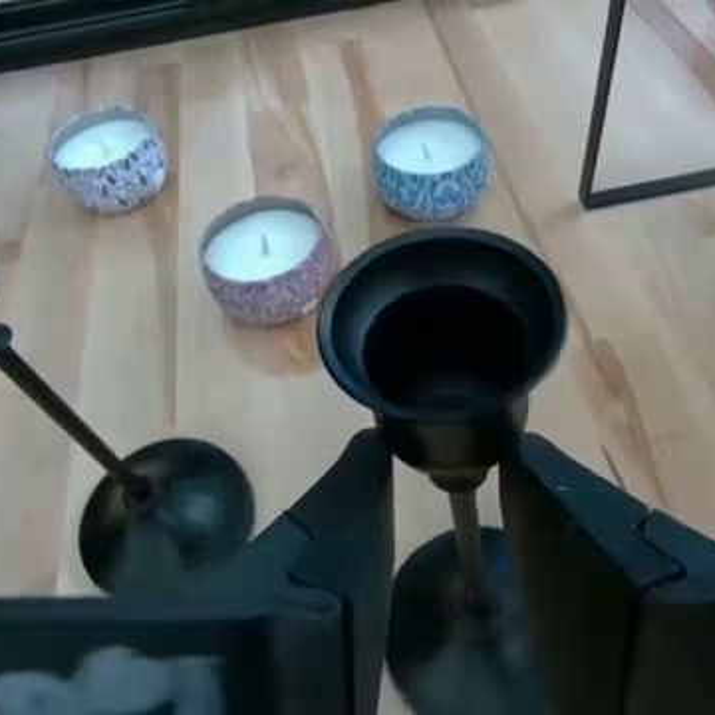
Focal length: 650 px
[INFO] wrist-cam gripper alignment to the candle stick holder at column 441, row 346: 0.4 cm left; 2.1 cm up
